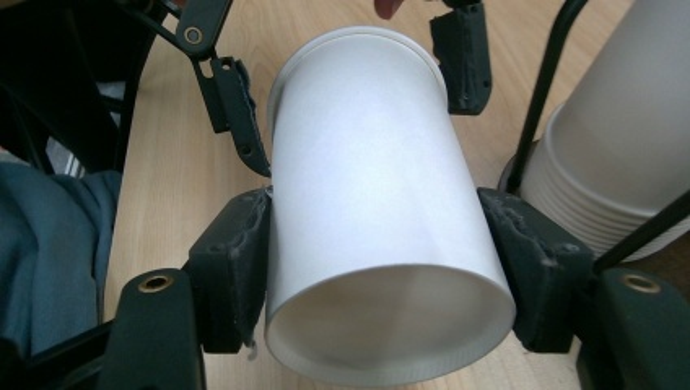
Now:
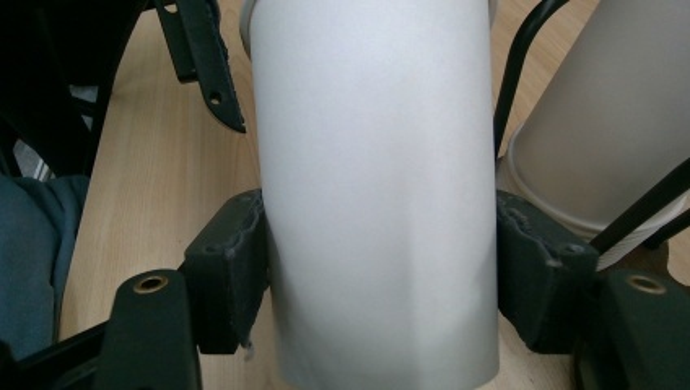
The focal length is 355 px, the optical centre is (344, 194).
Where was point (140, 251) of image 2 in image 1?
[174, 244]
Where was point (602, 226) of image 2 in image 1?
[652, 213]
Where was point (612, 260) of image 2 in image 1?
[657, 247]
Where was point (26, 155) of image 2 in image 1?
[57, 151]
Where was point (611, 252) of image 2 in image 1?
[657, 239]
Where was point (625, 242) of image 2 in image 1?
[675, 230]
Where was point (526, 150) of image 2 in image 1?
[566, 135]
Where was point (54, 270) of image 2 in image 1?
[94, 263]
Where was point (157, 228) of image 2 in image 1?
[188, 221]
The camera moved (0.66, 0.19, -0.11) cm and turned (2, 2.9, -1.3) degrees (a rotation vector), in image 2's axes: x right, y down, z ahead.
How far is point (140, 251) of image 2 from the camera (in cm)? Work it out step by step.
Same point in image 1: (174, 244)
Lens distortion: small
With the camera's turn undone = (174, 244) rotated by (-2, -2.9, 1.3) degrees = (149, 254)
Disparity in x = 149 - 140 = 9 px, too small to triangulate
Depth ≈ 23.8 cm
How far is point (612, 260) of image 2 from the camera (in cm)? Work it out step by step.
Same point in image 1: (657, 247)
Lens distortion: small
With the camera's turn undone = (657, 247) rotated by (-2, -2.9, 1.3) degrees = (627, 264)
Disparity in x = 627 - 612 = 15 px
Pixels from centre = 627 - 344 = 283 px
Depth = (focal length × move right - pixels from centre × move ahead) / disparity = (355 × 0.66 - 283 × (-0.11)) / 15 = (234.3 - (-31.13)) / 15 = 265.43 / 15 = 17.7 cm
